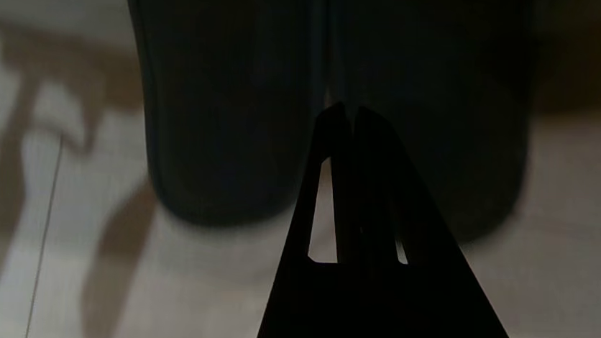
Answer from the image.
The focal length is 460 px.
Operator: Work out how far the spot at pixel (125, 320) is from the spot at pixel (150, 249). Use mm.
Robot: ~46 mm
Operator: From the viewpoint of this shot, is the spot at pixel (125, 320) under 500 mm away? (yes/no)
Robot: Yes
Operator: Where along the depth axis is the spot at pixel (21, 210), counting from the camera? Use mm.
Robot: About 294 mm from the camera.
